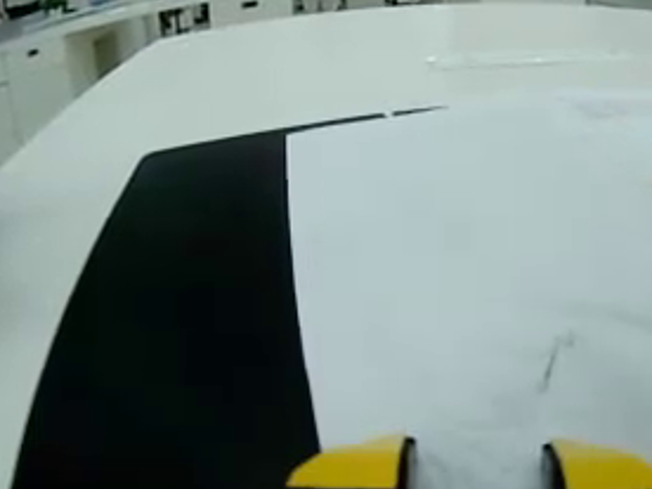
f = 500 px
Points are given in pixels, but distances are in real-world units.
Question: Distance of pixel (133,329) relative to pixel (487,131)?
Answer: 233 mm.

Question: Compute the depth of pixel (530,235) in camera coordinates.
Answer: 194 mm.

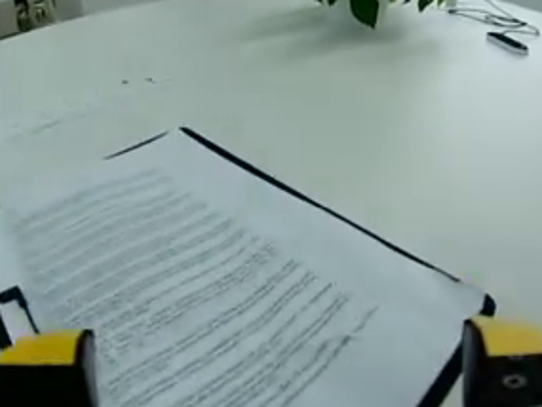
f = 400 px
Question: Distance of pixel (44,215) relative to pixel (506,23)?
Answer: 1208 mm.

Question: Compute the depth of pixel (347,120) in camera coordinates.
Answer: 410 mm.

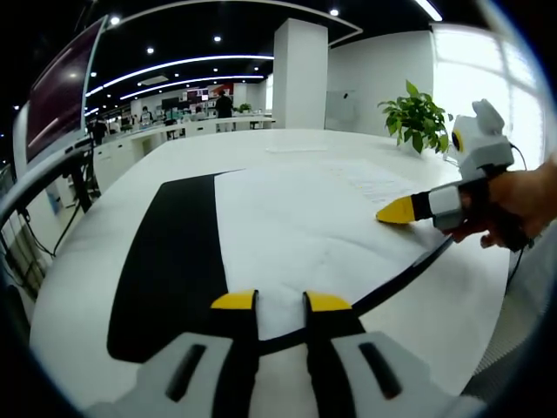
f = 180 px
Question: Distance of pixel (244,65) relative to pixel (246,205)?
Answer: 7095 mm.

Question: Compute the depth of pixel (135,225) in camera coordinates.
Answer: 187 mm.

